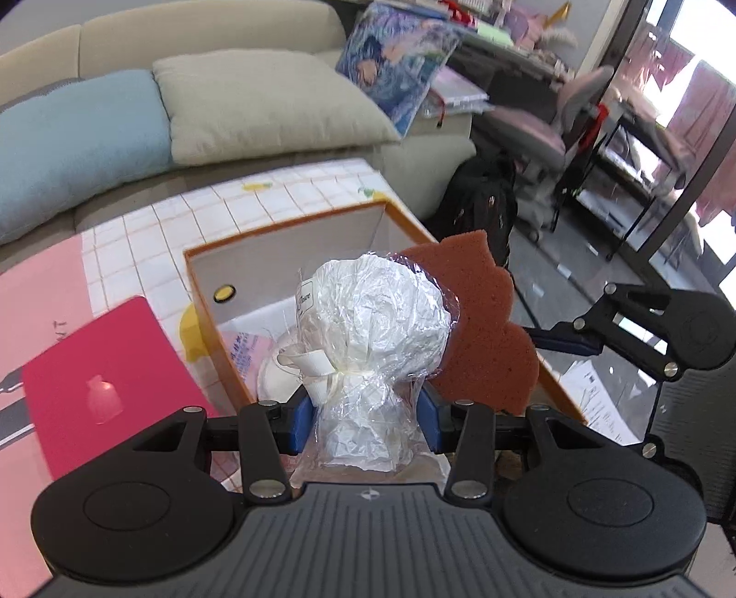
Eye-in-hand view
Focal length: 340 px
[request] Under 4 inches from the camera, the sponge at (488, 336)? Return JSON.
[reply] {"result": false}
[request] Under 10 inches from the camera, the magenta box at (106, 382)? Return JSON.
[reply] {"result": true}
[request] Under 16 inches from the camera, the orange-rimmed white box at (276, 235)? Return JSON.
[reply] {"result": true}
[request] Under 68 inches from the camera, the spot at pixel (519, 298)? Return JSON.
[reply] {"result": true}
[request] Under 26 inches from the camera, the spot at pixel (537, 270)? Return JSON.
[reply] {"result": false}
